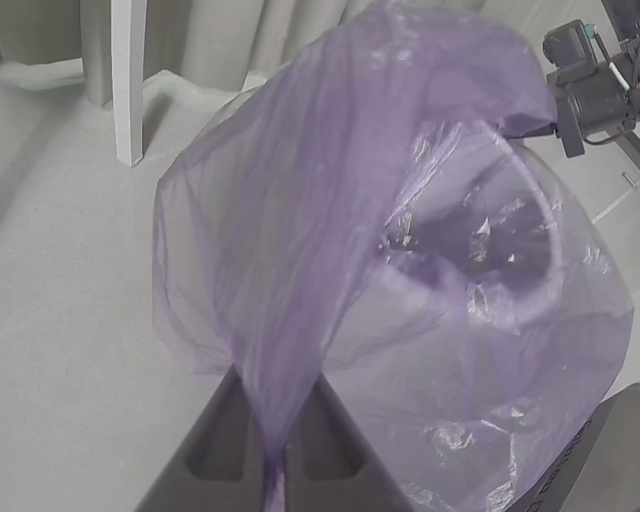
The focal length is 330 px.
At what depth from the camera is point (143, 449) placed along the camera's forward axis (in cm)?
25.1

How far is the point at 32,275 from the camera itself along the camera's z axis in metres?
0.27

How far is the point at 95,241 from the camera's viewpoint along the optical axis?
12.37 inches

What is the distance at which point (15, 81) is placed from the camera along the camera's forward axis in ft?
1.14

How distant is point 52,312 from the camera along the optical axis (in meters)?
0.27

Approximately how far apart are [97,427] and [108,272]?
15.3cm

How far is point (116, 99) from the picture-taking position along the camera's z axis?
29.2cm

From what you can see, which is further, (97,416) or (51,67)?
(51,67)

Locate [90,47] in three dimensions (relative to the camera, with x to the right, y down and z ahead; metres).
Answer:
(-0.289, -0.254, 0.299)

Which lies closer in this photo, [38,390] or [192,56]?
[38,390]

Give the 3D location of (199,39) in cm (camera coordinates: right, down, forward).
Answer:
(-17.6, -31.9, 40.2)

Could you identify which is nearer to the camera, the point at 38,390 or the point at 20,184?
the point at 38,390

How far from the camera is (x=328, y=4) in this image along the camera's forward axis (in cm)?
41.7

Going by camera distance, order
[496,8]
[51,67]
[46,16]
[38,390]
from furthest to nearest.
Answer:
[496,8] → [51,67] → [46,16] → [38,390]

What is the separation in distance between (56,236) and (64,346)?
0.410 feet

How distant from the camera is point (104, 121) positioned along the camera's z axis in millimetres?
386

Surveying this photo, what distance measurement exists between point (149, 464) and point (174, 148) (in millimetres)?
383

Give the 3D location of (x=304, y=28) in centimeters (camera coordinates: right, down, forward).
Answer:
(-1.6, -36.0, 45.0)

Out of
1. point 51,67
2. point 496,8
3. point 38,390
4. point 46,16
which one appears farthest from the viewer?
point 496,8

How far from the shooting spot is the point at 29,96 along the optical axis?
351 millimetres

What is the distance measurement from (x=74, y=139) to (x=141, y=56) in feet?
0.62

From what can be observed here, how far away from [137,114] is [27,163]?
0.17 m

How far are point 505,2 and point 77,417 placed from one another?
99.0cm
